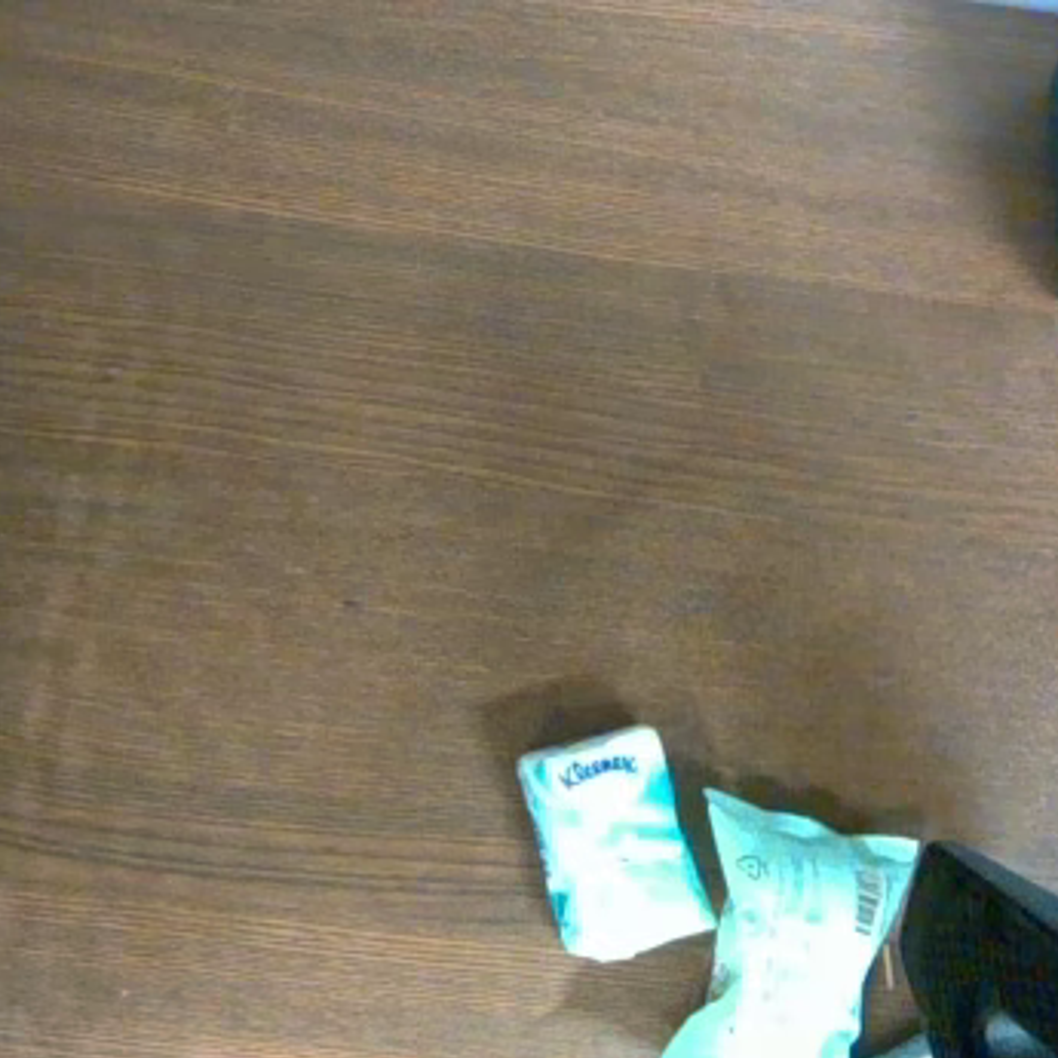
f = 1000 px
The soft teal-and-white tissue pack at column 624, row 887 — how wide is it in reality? About 5.1 cm
